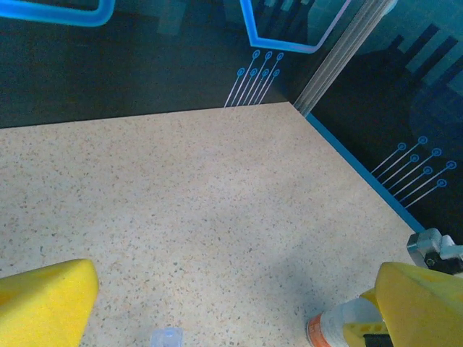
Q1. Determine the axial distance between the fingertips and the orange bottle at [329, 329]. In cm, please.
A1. 13.3 centimetres

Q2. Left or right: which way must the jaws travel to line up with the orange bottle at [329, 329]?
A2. right

